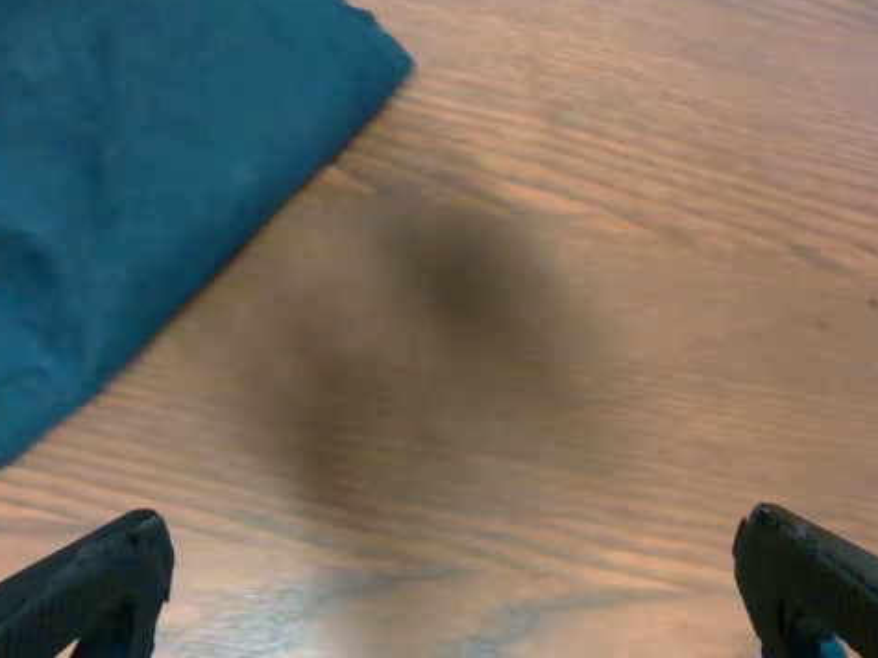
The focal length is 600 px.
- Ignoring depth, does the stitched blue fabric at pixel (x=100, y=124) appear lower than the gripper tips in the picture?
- no
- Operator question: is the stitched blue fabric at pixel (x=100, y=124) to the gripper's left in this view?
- yes
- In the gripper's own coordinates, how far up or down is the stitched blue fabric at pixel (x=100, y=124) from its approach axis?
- up 3.5cm
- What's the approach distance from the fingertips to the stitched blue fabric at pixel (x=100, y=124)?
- 21.6cm
